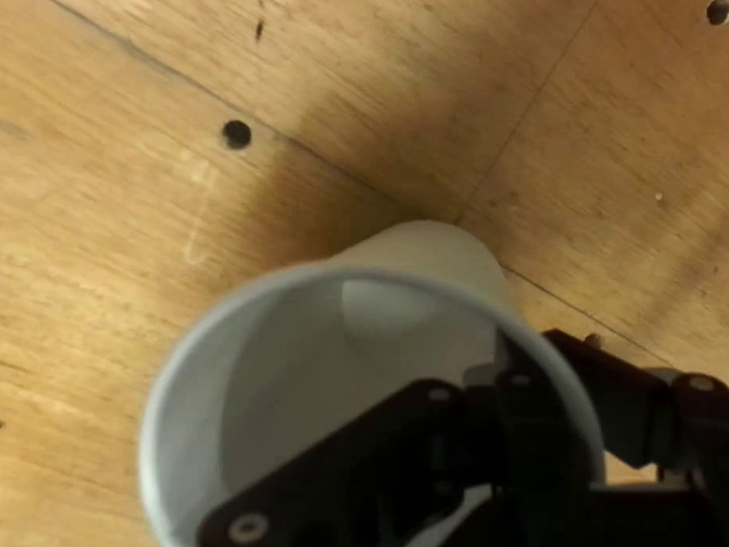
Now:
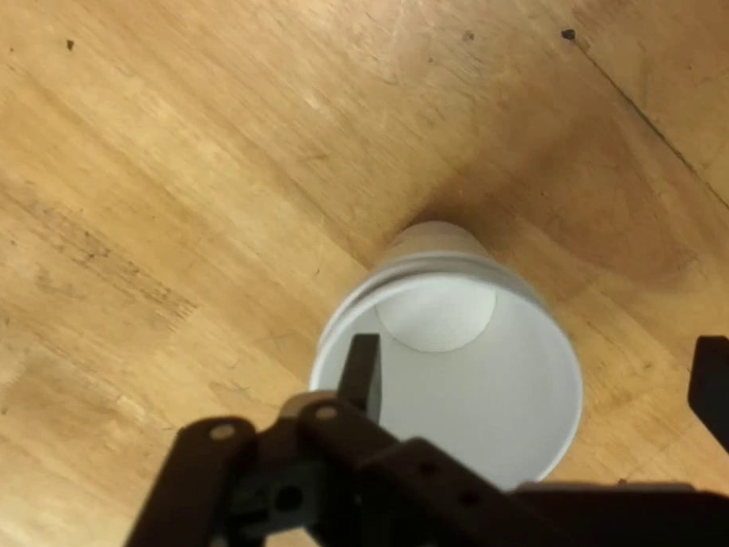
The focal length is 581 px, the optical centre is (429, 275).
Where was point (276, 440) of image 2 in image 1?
on the gripper
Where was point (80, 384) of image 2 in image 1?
out of view
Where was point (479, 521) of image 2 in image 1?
on the gripper
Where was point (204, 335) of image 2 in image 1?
out of view
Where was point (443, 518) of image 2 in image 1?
on the gripper
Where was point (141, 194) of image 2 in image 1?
out of view
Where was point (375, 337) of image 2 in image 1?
on the gripper
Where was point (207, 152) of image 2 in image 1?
out of view
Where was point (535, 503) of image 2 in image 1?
on the gripper
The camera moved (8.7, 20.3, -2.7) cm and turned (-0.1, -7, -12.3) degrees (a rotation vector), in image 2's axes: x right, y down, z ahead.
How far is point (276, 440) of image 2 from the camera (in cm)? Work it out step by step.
Same point in image 1: it moves with the camera, so can't triangulate
Depth: about 11.4 cm
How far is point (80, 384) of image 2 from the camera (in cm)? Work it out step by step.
Same point in image 1: out of view, so can't triangulate
Depth: about 33.6 cm
